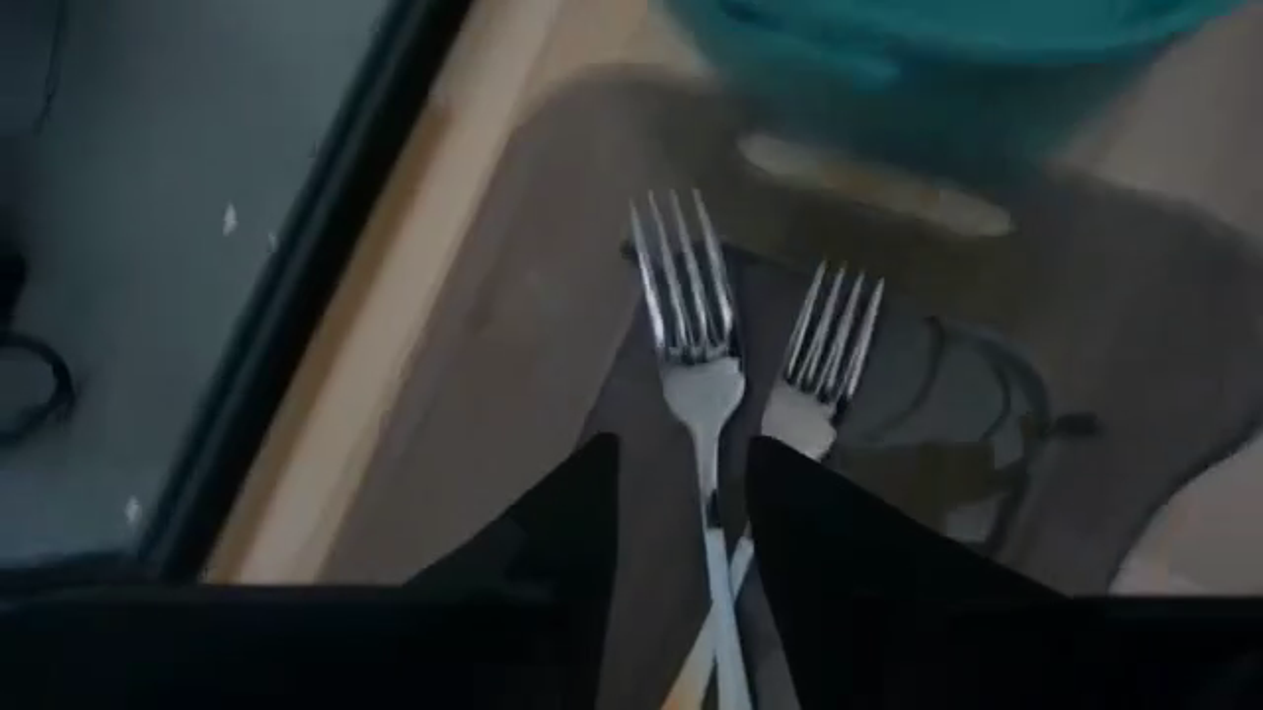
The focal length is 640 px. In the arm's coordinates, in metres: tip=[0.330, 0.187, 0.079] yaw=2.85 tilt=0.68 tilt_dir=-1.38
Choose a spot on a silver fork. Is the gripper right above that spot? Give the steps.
Silver fork: pixel (691, 312)
Going straight down, the gripper lands at: (774, 492)
Gap right in the picture ≈ -0.022 m
Gap up in the picture ≈ 0.055 m
Picture right, in the arm's axes = (cos(yaw), sin(yaw)) = (cos(2.85), sin(2.85)) = (-0.958, 0.287)
Picture up, in the arm's axes = (-sin(yaw), cos(yaw)) = (-0.287, -0.958)
Move = gap right × picture right + gap up × picture up = -0.022 × (-0.958, 0.287) + 0.055 × (-0.287, -0.958) = (0.005, -0.059) m
Goal = tip + move = (0.330, 0.187) + (0.005, -0.059) = (0.335, 0.128) m
Length of the move = √(0.005² + (-0.059)²) = 0.059 m
Lined up (within 0.02 m)? 0.059 ≥ 0.02, so no
